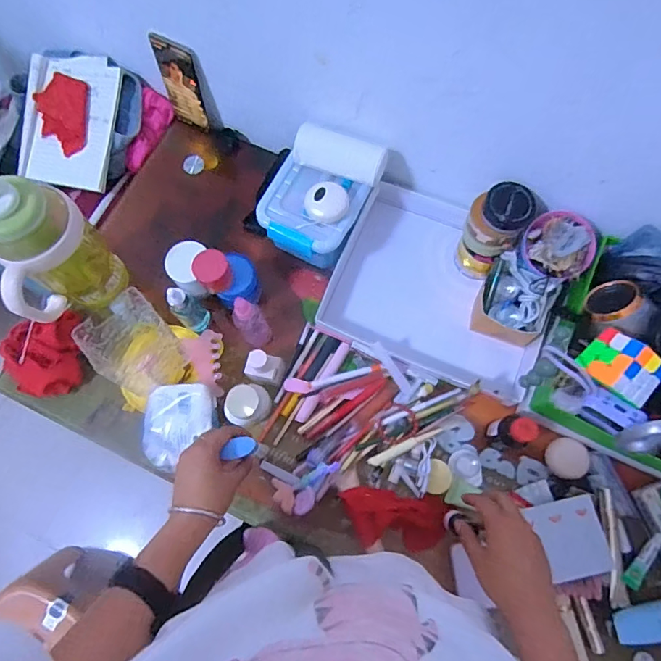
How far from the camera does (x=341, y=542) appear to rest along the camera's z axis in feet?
2.06

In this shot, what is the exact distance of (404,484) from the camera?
2.080 ft

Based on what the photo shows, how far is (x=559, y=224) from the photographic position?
58.4cm

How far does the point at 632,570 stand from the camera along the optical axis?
583 millimetres

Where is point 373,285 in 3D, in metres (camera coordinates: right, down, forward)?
(0.065, -0.067, 0.715)

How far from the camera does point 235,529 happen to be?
0.65 meters

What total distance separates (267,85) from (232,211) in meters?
0.21

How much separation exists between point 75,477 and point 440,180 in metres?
1.32

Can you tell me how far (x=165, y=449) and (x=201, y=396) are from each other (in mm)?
85

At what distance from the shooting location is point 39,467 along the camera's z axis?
1.36 metres

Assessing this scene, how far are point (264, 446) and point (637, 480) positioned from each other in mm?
526

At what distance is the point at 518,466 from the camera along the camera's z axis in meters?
0.65

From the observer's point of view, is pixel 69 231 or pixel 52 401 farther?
pixel 52 401

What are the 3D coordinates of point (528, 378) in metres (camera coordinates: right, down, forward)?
(0.246, 0.060, 0.586)

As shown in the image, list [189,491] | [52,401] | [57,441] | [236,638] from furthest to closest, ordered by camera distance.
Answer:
[57,441]
[52,401]
[189,491]
[236,638]

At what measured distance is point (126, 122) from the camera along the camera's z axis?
0.76 meters

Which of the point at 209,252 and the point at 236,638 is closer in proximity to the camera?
the point at 236,638

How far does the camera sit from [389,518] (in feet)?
1.97

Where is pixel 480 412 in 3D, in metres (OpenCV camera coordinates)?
(0.214, 0.117, 0.674)

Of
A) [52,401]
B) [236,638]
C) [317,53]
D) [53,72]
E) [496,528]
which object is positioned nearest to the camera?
[236,638]

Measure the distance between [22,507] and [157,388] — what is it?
107.6cm

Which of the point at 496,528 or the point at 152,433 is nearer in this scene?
the point at 496,528

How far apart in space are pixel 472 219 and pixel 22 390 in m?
0.66
